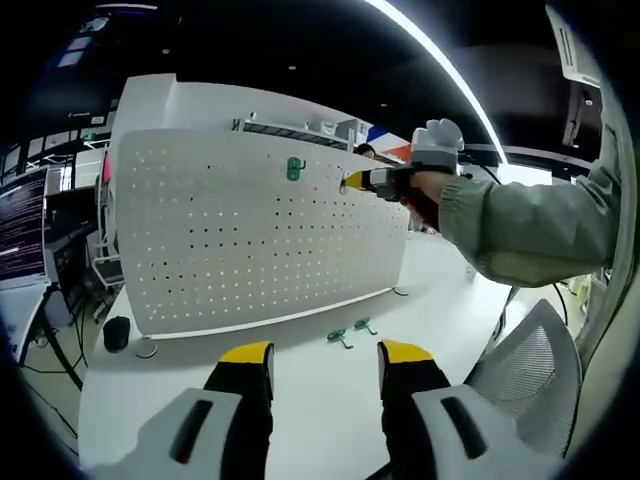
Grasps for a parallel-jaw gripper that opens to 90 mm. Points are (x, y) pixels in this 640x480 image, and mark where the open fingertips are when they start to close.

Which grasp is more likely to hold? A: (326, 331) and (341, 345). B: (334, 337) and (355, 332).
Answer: A

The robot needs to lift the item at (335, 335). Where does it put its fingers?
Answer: [[319, 341], [352, 332]]

